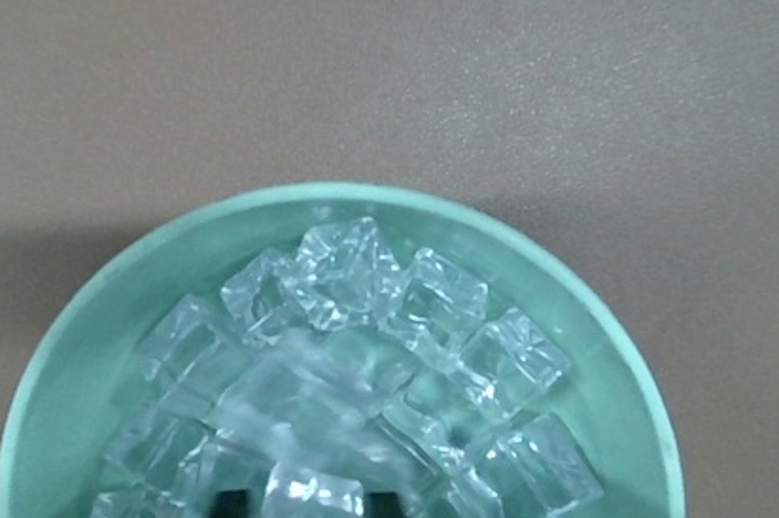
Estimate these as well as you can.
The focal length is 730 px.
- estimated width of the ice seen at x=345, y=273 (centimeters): 2.6
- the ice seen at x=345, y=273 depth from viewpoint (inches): 6.4
